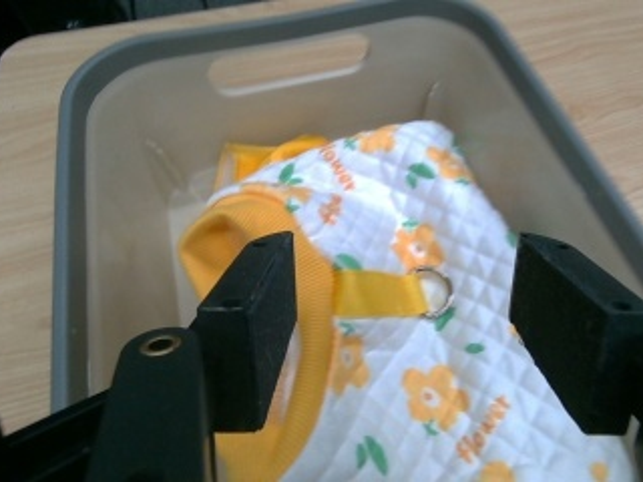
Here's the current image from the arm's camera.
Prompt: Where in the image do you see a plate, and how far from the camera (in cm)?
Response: I can't tell, because I don't see any plate.

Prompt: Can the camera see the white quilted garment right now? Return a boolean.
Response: true

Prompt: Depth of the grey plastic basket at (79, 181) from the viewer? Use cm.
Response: Estimated at 16.9 cm.

